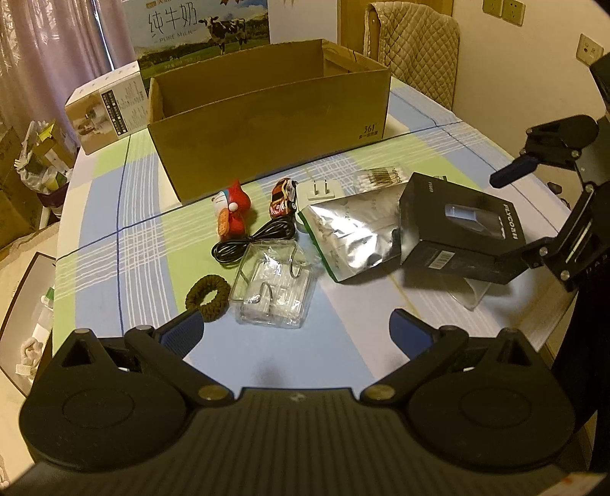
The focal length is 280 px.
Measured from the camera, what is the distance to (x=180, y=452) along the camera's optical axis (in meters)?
0.039

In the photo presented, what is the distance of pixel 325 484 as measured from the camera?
0.114 feet

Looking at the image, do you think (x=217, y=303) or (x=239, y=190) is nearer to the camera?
(x=217, y=303)

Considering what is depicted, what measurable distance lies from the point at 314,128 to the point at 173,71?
10.86 inches

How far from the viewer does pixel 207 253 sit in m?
0.322

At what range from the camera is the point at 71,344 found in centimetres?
6.7

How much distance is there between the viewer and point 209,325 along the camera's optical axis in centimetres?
26.5

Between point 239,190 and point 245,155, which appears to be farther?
point 245,155

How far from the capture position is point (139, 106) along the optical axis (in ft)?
1.569

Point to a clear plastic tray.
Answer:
(274,289)

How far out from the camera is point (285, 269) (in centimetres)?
28.2

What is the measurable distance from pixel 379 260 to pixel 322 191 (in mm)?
112

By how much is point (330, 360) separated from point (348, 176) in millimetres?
254

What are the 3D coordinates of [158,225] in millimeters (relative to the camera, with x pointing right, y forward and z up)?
(-188, 354, 22)

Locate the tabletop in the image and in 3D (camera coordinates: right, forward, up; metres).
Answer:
(126, 243), at (-0.232, 0.338, -0.003)

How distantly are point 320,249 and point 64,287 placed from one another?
1.155 feet

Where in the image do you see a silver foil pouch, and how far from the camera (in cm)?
[354, 232], 27.2 cm

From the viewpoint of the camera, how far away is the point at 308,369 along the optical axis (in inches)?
9.27

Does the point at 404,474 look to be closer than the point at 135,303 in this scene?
Yes

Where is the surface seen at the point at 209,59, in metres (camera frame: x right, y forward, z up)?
(-0.153, 0.410, 0.320)
